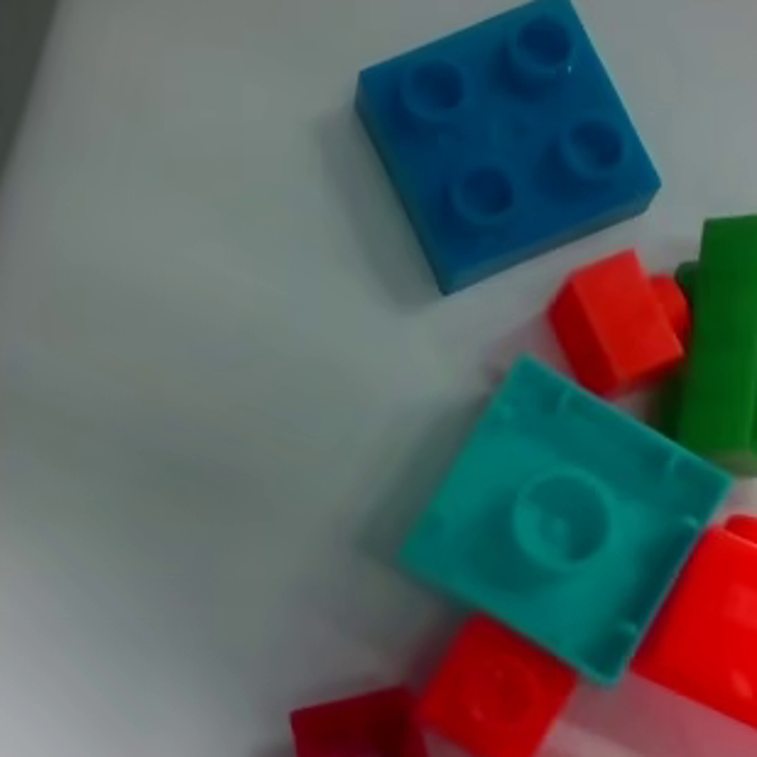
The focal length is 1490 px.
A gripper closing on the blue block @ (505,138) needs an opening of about 1.3 in.
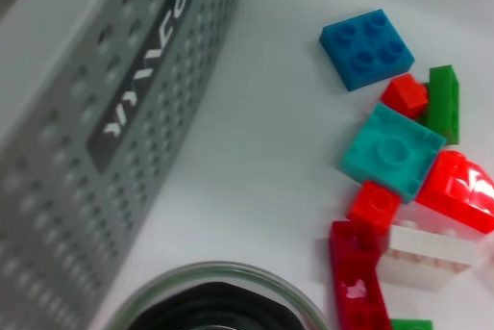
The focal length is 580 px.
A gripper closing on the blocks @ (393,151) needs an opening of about 1.2 in.
